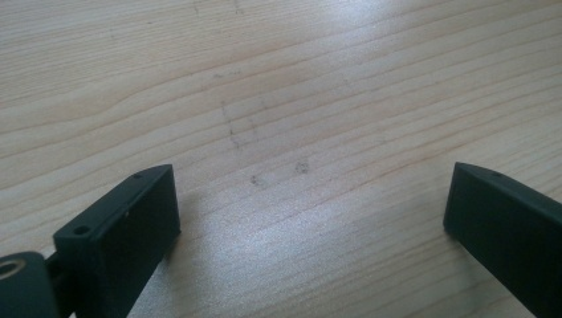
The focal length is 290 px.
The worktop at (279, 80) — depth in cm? Roughly 12.8 cm
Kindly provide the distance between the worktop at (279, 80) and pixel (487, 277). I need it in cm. Roughly 10.7 cm
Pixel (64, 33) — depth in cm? Roughly 14.0 cm
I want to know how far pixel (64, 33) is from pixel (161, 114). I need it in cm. Roughly 7.3 cm
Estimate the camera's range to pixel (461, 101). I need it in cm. Roughly 12.5 cm
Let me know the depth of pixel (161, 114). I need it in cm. Roughly 12.0 cm
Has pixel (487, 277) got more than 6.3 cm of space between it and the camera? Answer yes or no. Yes
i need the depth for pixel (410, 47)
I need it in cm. Roughly 13.8 cm
